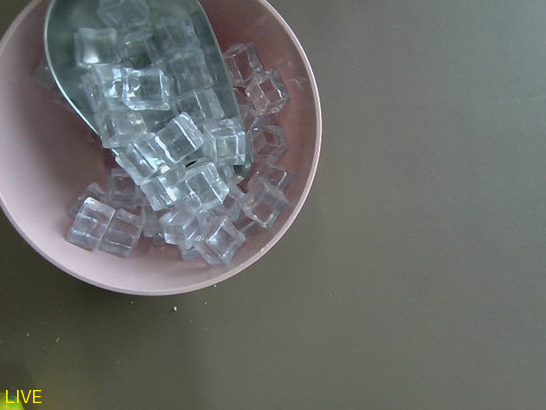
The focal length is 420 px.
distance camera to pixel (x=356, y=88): 344 millimetres
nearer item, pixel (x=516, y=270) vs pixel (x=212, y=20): pixel (x=212, y=20)
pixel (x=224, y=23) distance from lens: 285 millimetres
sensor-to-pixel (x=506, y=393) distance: 356 millimetres
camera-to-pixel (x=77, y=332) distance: 340 millimetres
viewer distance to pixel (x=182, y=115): 245 millimetres
